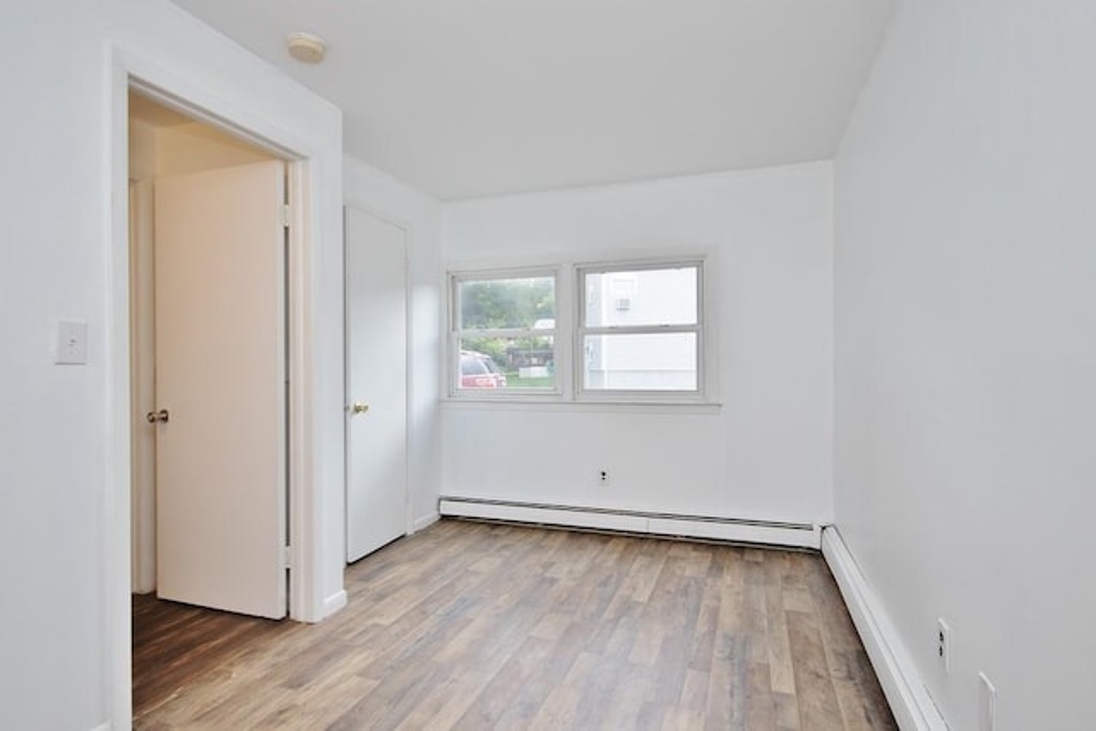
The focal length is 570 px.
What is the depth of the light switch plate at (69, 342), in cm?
168.2
